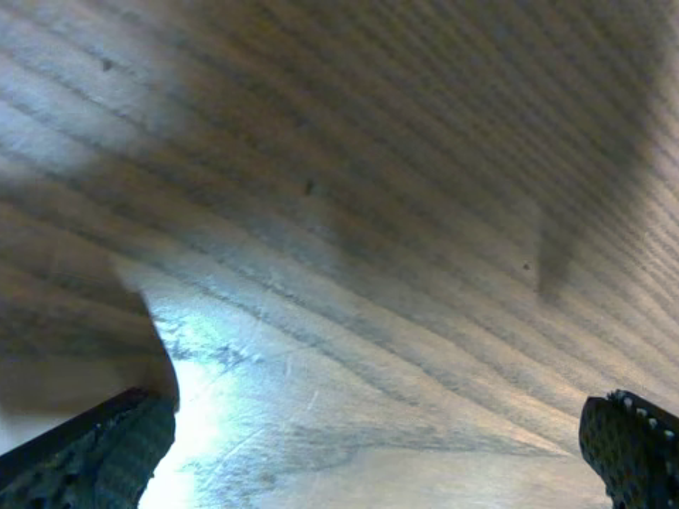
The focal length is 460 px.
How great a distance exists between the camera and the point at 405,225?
10.1cm

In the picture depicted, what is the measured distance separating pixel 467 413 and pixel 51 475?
9.7 cm

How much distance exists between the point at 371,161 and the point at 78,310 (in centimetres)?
6.3

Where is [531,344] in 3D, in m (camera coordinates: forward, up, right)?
(0.123, -0.025, 0.053)

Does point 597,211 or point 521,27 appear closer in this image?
point 521,27

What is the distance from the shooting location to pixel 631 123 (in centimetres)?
10.6

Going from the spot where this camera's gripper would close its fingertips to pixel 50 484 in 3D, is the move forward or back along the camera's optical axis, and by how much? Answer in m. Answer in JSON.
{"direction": "back", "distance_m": 0.024}

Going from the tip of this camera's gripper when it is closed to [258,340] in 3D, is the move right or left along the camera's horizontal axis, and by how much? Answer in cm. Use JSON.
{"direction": "left", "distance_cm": 2.5}

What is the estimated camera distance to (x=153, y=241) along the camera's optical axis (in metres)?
0.09

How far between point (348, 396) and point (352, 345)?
1.5 cm

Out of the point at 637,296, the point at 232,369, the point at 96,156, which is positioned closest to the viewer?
the point at 96,156

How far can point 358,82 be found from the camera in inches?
3.45

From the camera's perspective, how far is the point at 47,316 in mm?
90

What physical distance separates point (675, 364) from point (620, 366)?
0.083 feet

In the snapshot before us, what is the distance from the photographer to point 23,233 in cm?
8.4

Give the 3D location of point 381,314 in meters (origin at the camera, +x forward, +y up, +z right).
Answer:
(0.108, -0.014, 0.010)

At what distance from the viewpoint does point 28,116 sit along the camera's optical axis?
7.8 centimetres

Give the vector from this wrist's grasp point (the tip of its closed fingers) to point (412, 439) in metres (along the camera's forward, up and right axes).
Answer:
(0.030, -0.017, 0.013)

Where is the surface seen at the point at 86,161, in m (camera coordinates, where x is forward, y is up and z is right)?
(0.082, 0.016, -0.043)

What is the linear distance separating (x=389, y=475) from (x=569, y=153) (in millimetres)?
98

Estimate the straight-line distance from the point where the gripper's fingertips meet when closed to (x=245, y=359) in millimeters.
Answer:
31

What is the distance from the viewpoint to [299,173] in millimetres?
91

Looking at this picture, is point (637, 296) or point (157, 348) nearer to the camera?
point (157, 348)

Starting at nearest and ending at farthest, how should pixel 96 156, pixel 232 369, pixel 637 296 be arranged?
pixel 96 156 → pixel 232 369 → pixel 637 296

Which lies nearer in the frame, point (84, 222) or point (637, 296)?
point (84, 222)

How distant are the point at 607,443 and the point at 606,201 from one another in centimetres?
5.9

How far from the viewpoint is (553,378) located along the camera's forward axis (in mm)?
131
